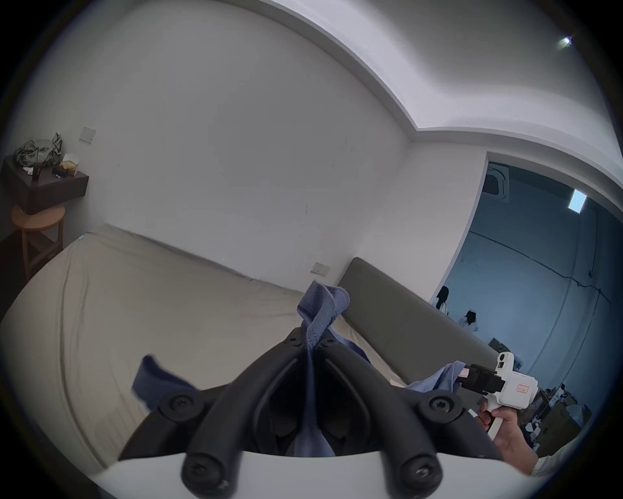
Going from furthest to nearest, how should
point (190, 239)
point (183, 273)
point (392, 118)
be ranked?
point (392, 118) → point (190, 239) → point (183, 273)

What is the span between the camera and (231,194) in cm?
108.4

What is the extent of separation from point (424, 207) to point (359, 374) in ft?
5.193

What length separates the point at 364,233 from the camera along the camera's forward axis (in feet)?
5.487

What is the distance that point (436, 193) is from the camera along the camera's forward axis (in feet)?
4.051

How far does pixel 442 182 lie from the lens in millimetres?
1204

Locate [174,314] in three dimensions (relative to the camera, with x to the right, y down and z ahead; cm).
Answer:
(-57.4, 27.1, 60.5)

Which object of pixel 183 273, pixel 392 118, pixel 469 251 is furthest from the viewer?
pixel 469 251

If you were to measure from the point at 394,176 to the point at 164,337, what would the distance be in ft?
6.642

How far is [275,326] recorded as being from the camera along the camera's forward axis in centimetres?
94.3

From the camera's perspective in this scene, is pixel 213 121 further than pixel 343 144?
No

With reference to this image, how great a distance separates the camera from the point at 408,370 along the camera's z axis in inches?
35.75

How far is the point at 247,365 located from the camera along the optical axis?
602mm

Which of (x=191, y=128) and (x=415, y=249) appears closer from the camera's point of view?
(x=191, y=128)

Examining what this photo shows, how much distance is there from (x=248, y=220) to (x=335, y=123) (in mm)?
963

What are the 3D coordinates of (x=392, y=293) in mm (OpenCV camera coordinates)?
(584, 311, 1227)

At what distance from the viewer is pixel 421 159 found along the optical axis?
1.414 meters

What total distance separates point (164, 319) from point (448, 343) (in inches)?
55.94

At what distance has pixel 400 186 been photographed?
5.078ft

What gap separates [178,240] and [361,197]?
1.457 metres

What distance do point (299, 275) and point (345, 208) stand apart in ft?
2.208

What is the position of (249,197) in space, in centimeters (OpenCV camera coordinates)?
(-41.0, -34.6, 113.9)

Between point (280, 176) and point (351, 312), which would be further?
point (351, 312)
